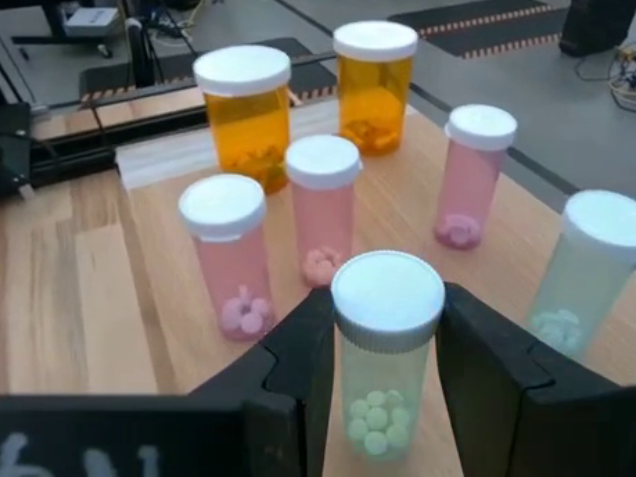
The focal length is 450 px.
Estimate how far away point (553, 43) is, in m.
3.170
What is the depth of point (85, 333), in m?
0.352
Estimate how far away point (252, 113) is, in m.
0.213
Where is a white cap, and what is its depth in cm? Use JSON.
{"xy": [388, 287], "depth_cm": 10.4}
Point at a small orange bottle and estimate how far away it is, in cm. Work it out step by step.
Position in the image: (376, 45)
Edges: (376, 21), (376, 154)
Span in pixels = 154 - 21 = 133 px
Actual span ≈ 7.4 cm
Distance = focal length · actual span / span in pixels = 450 · 7.4 / 133 = 25.0 cm
